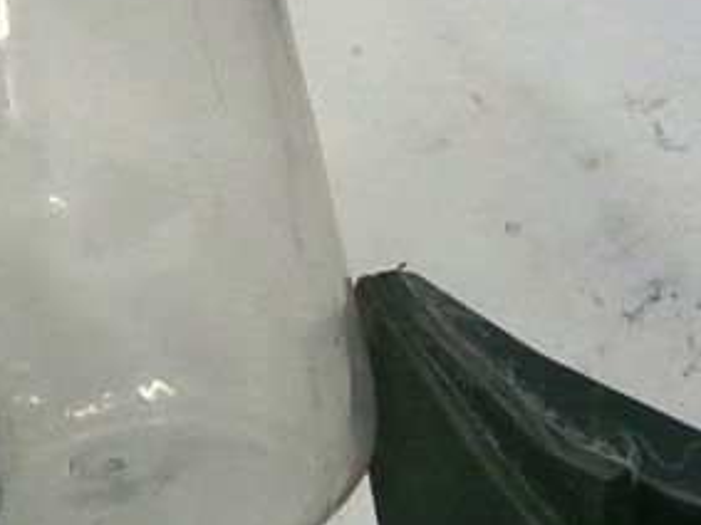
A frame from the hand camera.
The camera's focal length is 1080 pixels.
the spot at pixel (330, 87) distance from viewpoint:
54.5 centimeters.
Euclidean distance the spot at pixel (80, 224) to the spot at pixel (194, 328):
1.6 centimeters.
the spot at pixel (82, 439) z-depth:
10.7 centimeters.
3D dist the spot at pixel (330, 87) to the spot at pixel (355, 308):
42.1 centimeters.
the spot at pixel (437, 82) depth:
53.5 centimeters.
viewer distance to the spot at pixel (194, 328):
11.2 centimeters.
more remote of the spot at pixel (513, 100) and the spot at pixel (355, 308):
The spot at pixel (513, 100).
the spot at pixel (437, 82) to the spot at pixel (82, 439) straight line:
44.5 centimeters.
